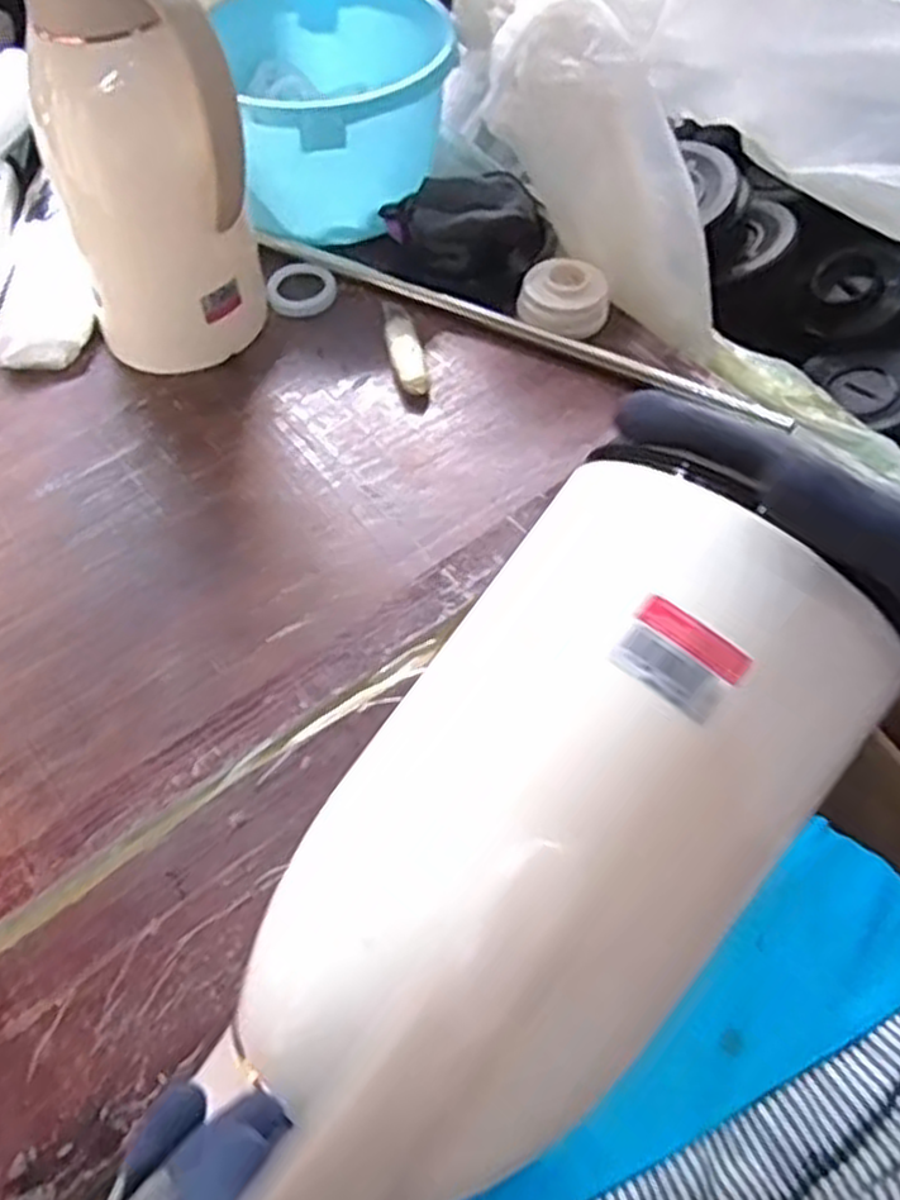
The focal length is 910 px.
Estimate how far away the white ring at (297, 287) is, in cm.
73.5
